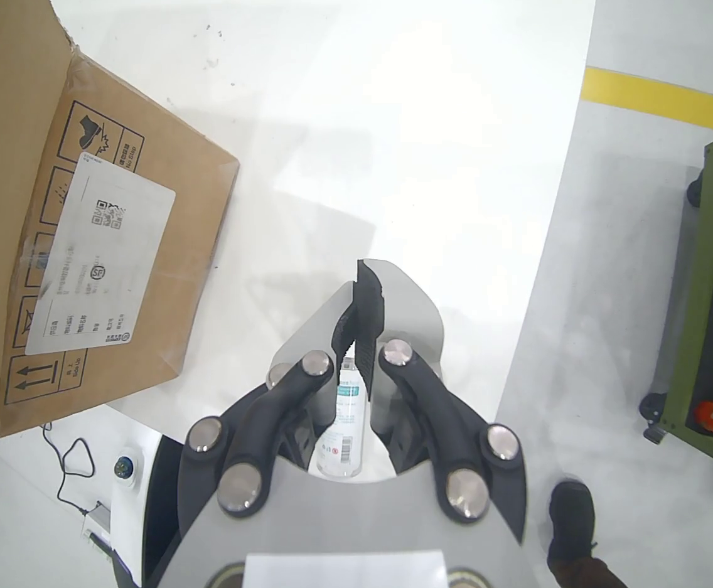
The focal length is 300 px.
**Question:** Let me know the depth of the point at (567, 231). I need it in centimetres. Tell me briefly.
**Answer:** Estimated at 73.6 centimeters.

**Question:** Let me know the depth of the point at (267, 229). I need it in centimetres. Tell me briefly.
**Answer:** Estimated at 29.0 centimeters.

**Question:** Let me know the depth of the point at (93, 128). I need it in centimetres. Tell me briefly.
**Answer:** Estimated at 16.1 centimeters.

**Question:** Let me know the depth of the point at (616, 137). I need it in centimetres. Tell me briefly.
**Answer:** Estimated at 70.5 centimeters.

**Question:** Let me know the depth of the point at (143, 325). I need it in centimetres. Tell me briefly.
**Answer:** Estimated at 24.9 centimeters.

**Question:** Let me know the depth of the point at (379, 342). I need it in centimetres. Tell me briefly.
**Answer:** Estimated at 9.9 centimeters.

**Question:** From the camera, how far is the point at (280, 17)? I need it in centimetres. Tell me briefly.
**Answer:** The point at (280, 17) sits about 28.6 centimeters away.

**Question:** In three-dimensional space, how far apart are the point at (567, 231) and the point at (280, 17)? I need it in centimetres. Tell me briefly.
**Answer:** Just about 77.1 centimeters.

